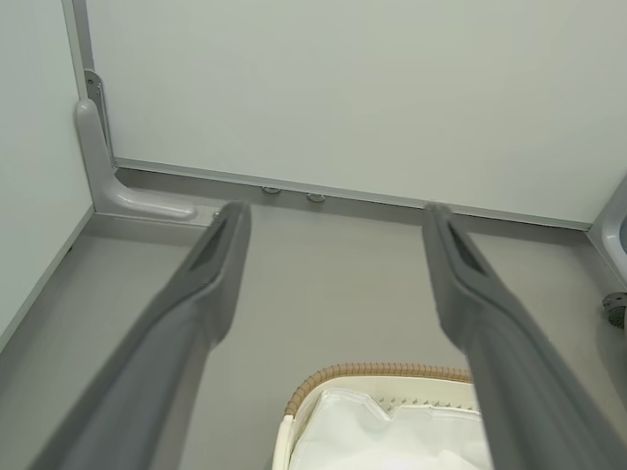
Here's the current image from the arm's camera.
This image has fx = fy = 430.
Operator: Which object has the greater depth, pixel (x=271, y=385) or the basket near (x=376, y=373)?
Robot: Checking pixel (x=271, y=385) against the basket near (x=376, y=373), the farther from the camera turns out to be pixel (x=271, y=385).
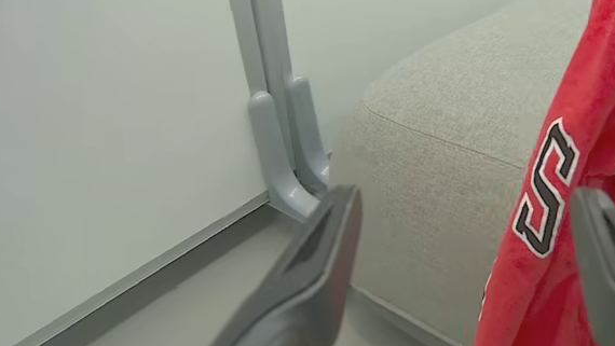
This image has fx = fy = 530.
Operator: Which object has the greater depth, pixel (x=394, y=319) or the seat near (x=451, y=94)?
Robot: Checking pixel (x=394, y=319) against the seat near (x=451, y=94), the farther from the camera turns out to be pixel (x=394, y=319).
